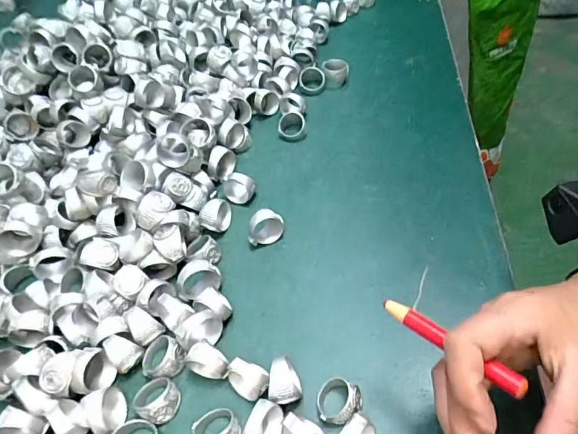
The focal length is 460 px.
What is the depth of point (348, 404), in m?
0.258
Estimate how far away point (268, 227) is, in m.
0.336
